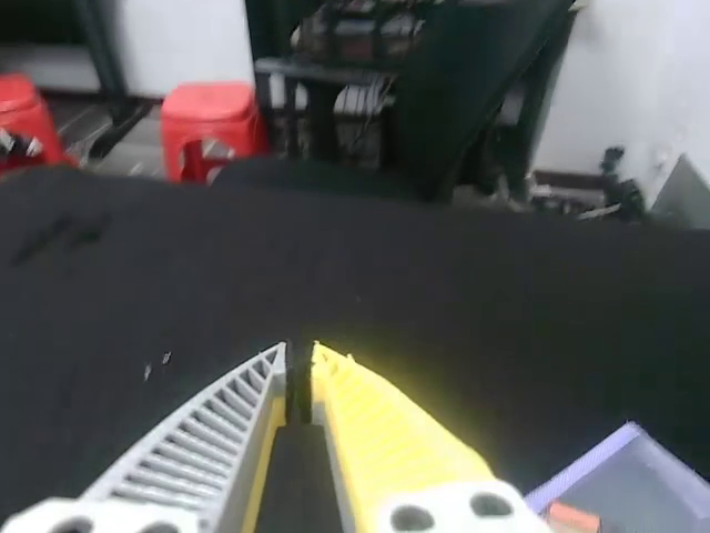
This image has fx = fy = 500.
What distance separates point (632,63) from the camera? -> 53.3 inches
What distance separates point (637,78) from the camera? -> 54.1 inches
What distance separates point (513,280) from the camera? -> 18.0 inches
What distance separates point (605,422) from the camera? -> 14.0 inches
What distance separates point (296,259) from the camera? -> 18.8 inches
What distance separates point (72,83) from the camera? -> 84.0 inches
